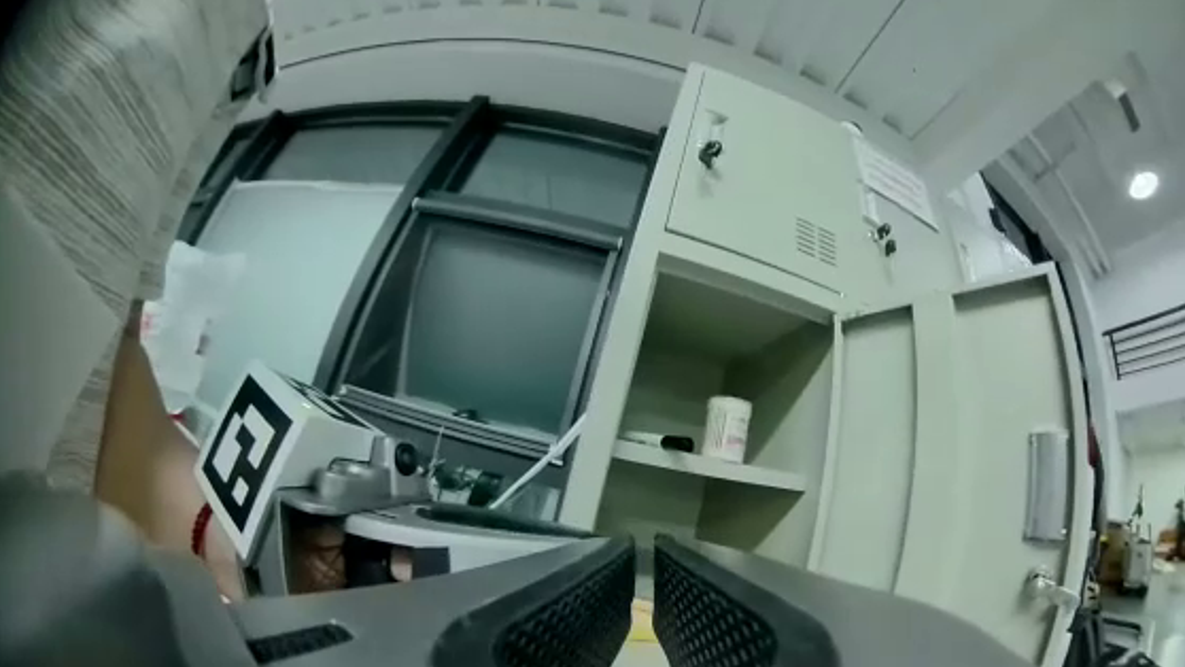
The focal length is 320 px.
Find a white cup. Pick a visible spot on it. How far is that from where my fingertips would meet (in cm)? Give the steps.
Where the fingertips would meet: at (621, 526), depth: about 10.7 cm
White cup: at (727, 428), depth: about 37.2 cm
Forward = object depth - fingertip depth = 37.2 - 10.7 = 26.5 cm
Right of the fingertips: about 11.0 cm
Down from the fingertips: about 1.0 cm
Total distance = sqrt(forward^2 + right^2 + down^2) = sqrt(26.5^2 + 11.0^2 + 1.0^2) = 28.7 cm
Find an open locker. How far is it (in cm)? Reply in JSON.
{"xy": [638, 398], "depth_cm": 72.0}
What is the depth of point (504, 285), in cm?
114.2
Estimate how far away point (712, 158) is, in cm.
39.2
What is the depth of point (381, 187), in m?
1.055
